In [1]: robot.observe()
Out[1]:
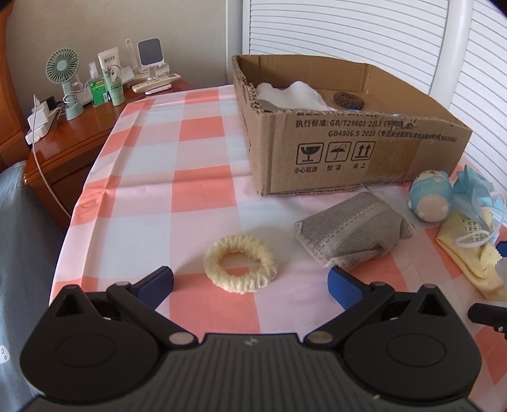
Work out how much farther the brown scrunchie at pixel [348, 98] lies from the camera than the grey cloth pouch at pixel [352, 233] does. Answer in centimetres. roughly 15.5 centimeters
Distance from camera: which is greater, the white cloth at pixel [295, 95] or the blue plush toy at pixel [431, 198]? the white cloth
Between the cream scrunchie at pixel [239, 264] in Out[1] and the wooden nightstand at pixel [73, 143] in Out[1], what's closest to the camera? the cream scrunchie
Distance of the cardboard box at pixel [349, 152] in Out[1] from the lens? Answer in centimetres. roughly 17.2 centimeters
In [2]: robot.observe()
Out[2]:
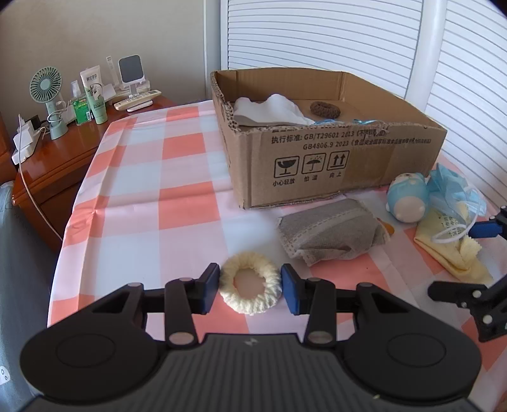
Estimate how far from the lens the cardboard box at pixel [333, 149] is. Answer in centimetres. roughly 18.0 centimeters
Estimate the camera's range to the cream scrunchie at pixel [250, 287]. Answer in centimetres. roughly 14.2 centimeters
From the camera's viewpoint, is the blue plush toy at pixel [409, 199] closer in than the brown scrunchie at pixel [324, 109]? yep
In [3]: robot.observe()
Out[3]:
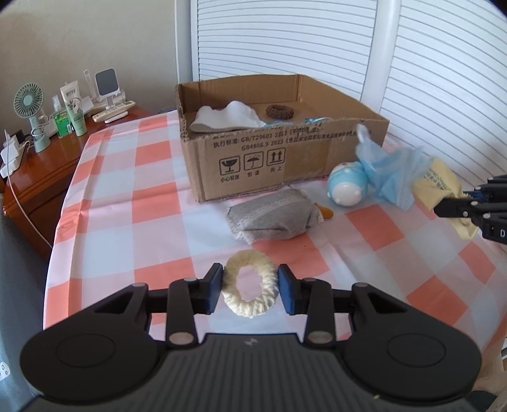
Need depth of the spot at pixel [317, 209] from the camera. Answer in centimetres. roughly 22.2 centimeters
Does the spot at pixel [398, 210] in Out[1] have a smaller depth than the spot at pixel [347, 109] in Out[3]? yep
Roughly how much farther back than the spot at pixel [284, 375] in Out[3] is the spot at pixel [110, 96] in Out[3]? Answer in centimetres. roughly 49.5 centimeters
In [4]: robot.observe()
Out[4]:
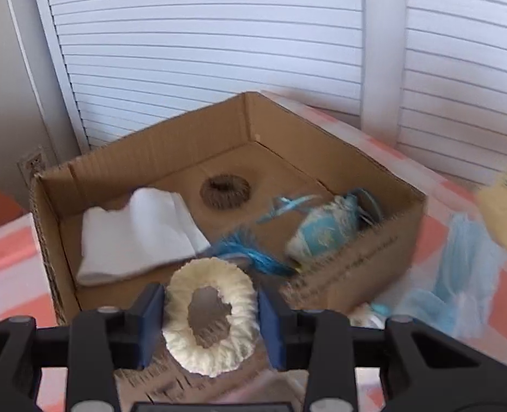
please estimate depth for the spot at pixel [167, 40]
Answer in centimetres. roughly 65.5 centimeters
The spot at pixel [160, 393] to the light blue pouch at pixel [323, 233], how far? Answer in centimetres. roughly 17.1 centimeters
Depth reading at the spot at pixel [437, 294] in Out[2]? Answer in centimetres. roughly 13.4 centimeters
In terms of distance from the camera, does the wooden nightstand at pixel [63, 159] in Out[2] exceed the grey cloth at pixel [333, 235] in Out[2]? yep
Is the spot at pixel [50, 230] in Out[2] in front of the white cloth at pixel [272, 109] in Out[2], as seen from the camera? nope
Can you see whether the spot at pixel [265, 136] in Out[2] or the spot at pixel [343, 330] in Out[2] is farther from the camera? the spot at pixel [265, 136] in Out[2]
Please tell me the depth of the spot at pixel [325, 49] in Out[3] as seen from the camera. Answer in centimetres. roughly 47.1 centimeters
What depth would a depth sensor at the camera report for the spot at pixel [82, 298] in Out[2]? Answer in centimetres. roughly 13.9 centimeters
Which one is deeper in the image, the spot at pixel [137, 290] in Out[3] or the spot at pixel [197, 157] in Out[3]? the spot at pixel [197, 157] in Out[3]
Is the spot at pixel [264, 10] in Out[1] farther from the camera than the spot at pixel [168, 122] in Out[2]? yep
